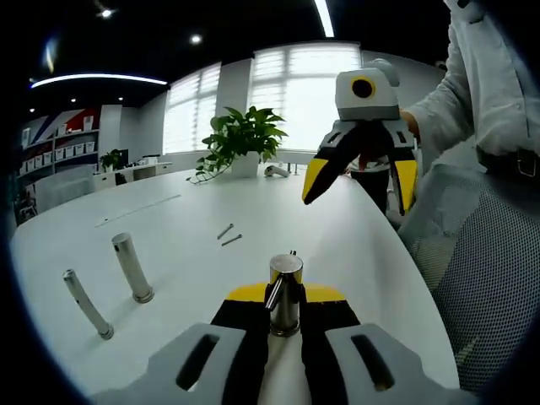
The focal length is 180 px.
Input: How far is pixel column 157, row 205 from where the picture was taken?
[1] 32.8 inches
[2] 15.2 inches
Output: 2
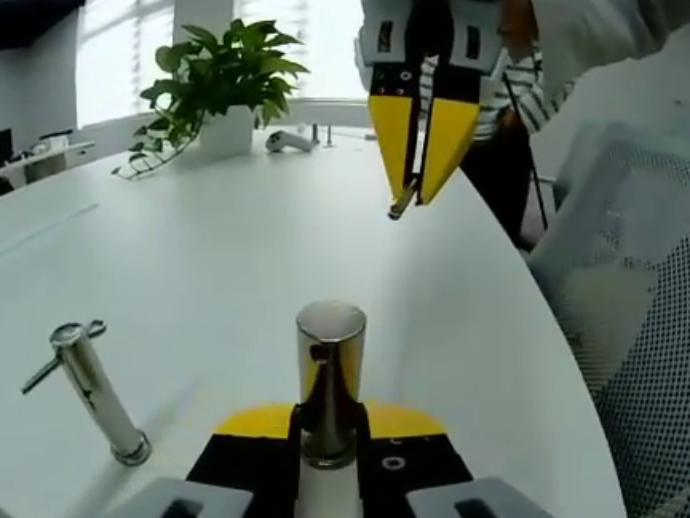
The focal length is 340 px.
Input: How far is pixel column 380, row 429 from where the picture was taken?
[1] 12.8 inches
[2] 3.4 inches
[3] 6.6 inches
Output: 2
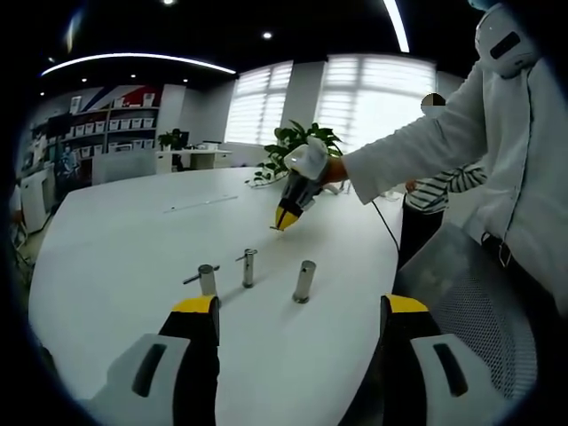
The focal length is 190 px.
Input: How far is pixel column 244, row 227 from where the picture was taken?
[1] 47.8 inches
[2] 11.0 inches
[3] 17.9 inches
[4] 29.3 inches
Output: 3
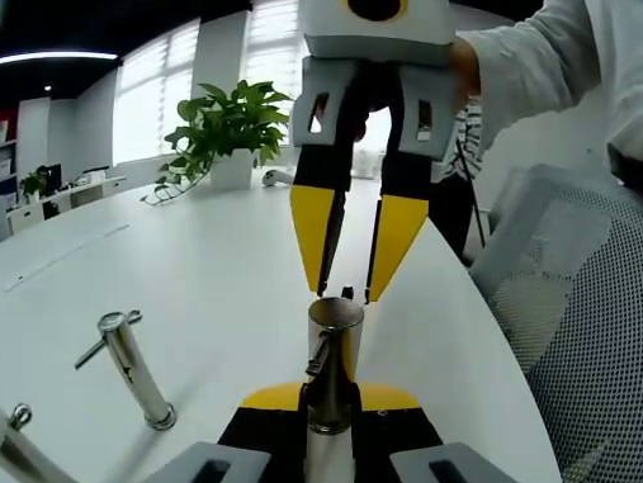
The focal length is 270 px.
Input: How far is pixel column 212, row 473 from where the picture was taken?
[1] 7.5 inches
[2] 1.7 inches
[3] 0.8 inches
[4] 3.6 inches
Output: 2
